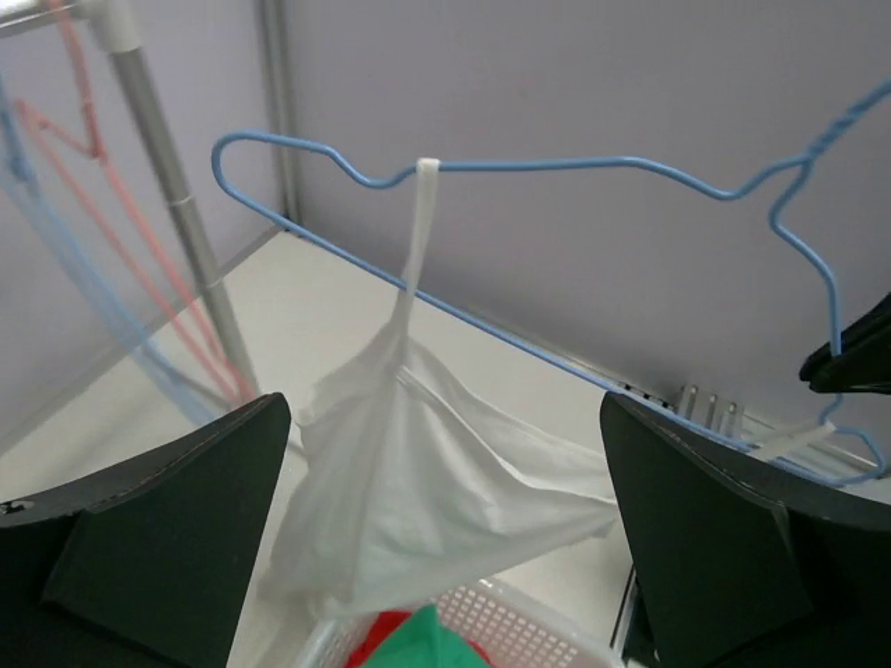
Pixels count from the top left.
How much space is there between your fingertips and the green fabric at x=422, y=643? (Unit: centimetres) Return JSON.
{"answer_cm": 40}
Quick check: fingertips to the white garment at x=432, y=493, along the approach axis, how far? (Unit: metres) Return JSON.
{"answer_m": 0.07}
